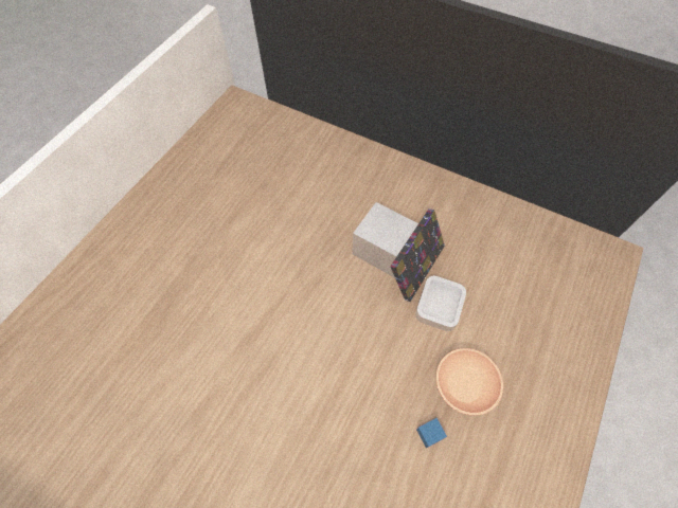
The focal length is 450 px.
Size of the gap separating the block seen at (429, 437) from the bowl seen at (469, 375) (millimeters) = 24
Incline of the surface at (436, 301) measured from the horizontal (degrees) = 0
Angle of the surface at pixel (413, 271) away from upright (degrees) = 24
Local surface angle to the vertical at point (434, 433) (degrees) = 90
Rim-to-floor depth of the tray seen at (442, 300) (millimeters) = 14
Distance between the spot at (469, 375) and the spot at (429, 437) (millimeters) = 116
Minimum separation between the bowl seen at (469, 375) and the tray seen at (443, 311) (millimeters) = 40
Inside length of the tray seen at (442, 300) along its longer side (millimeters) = 64
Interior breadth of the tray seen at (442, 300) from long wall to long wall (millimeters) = 52
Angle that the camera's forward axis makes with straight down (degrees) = 29
